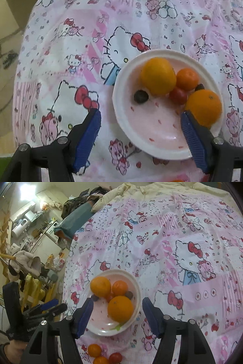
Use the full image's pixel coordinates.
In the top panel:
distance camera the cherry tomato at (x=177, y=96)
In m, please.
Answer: 0.234 metres.
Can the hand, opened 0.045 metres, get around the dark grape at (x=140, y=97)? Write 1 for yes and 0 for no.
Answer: 1
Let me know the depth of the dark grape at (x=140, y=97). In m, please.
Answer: 0.229 metres.
